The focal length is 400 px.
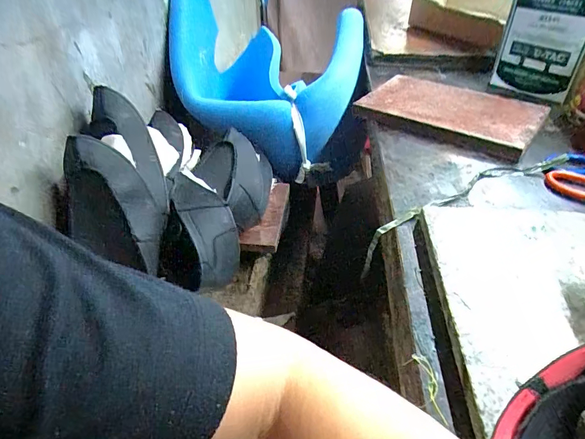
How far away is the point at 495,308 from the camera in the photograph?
1.197 feet

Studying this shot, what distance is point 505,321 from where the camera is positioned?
354 mm

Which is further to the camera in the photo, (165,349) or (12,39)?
(12,39)

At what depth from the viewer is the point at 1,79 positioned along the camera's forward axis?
20.06 inches

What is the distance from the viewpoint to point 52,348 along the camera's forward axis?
5.83 inches

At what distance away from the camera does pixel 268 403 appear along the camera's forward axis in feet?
0.61

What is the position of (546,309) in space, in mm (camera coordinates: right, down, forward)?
(229, 81, 364)

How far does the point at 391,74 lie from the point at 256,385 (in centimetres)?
78.9

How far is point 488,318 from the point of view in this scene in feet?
1.17

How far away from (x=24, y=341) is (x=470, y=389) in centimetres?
29.1

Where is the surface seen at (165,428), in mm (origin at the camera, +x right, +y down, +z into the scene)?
(-52, 86, 166)

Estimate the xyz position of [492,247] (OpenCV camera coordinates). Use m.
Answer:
(0.210, 0.030, 0.425)

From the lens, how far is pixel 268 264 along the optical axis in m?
0.81

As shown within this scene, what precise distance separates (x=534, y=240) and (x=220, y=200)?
0.45 m

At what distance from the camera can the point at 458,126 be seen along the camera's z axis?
615mm

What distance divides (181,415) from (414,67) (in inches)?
34.04

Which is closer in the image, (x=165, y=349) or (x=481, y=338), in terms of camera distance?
(x=165, y=349)

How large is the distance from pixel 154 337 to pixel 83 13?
69.2 cm

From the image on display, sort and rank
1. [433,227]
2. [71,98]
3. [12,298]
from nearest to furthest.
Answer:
1. [12,298]
2. [433,227]
3. [71,98]

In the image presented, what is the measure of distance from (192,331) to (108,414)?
0.146ft

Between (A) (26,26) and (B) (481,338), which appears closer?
(B) (481,338)

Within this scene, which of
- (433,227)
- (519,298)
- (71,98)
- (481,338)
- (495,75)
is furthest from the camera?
(495,75)

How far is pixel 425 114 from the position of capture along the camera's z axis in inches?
25.85
